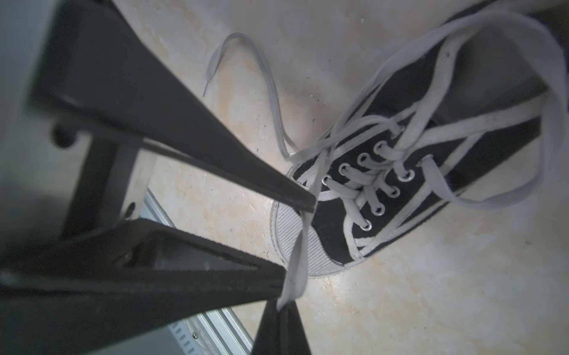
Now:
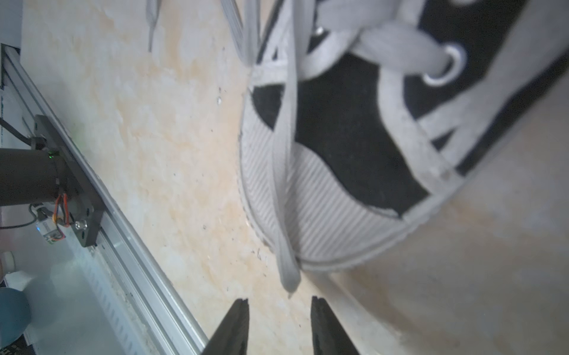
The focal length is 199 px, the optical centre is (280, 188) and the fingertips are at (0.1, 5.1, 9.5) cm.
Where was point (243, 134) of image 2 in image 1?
[279, 206]
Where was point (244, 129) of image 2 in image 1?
[280, 205]
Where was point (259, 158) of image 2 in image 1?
[288, 224]
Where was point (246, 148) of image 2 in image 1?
[280, 214]
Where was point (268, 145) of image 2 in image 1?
[296, 222]
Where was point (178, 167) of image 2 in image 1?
[216, 186]
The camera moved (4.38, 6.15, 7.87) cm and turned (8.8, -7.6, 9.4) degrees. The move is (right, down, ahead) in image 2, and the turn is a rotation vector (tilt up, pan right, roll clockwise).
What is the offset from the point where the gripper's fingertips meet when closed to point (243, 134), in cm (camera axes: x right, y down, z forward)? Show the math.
Same point in image 1: (279, 206)
Lens distortion: small
With the camera's turn undone = (279, 206) rotated by (-8.8, 7.6, -9.4) degrees = (311, 235)
Parallax in y = 235 - 134 = 101 px
Pixels from centre = 235 - 188 = 47 px
Depth = (focal length · move down - pixels from centre · move ahead) / parallax = (199 · 6.15 - 47 · 7.87) / 101 = (1223.85 - 369.89) / 101 = 853.96 / 101 = 8.5 cm
Right of the camera ≈ -1.6 cm
Down from the camera ≈ -2.1 cm
Offset = (right, down, depth) - fingertips = (-1.6, -2.1, 8.5) - (0.1, 5.1, 9.5) = (-1.7, -7.2, -1.0) cm
Between the fingers? no
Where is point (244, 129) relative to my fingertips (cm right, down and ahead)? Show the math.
Same point in image 1: (280, 205)
Lens distortion: small
With the camera's turn undone = (280, 205) rotated by (-8.8, 7.6, -9.4) degrees = (312, 234)
Parallax in y = 234 - 129 = 105 px
Pixels from centre = 234 - 188 = 46 px
Depth = (focal length · move down - pixels from centre · move ahead) / parallax = (199 · 6.15 - 46 · 7.87) / 105 = (1223.85 - 362.02) / 105 = 861.83 / 105 = 8.2 cm
Right of the camera = (x - centre x) · depth / focal length = (244 - 280) · 8.2 / 199 = -1.5 cm
Down from the camera = (y - centre y) · depth / focal length = (129 - 188) · 8.2 / 199 = -2.4 cm
Offset = (right, down, depth) - fingertips = (-1.5, -2.4, 8.2) - (0.1, 5.1, 9.5) = (-1.6, -7.5, -1.3) cm
Between the fingers? no
